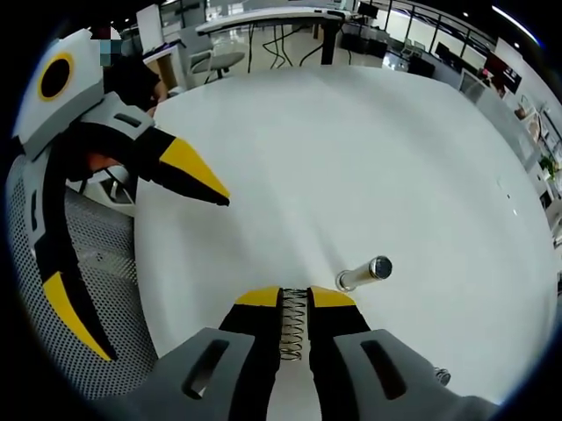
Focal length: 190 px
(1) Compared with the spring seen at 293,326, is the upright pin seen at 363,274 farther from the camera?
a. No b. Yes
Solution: a
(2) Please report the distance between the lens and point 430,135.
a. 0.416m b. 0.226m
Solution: b
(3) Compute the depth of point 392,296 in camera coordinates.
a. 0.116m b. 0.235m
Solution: a
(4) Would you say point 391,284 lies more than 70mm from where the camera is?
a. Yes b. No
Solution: a
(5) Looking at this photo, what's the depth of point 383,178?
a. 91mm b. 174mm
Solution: b
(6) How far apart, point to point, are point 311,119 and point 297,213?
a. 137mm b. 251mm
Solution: a
